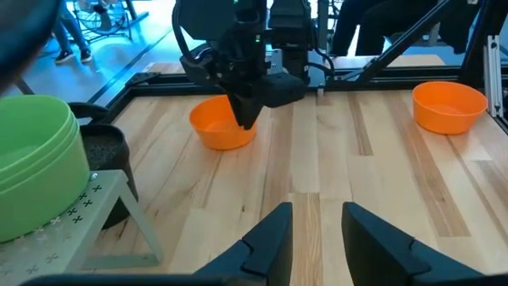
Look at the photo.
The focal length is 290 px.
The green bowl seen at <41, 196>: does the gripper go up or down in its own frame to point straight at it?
down
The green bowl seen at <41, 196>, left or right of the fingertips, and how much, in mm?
left: 180 mm
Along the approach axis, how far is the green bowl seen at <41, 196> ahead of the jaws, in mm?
80 mm
